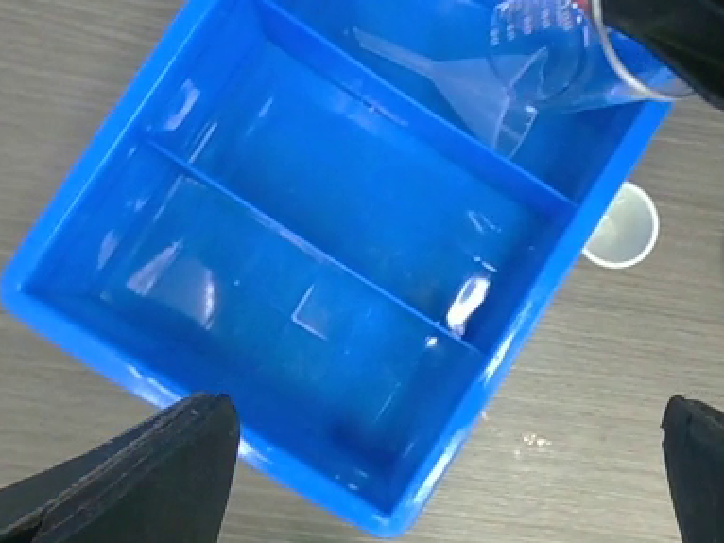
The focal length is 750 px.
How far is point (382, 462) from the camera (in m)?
0.393
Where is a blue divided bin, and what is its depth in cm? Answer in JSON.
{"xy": [246, 294], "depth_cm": 39.0}
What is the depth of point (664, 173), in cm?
41.6
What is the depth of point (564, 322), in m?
0.410
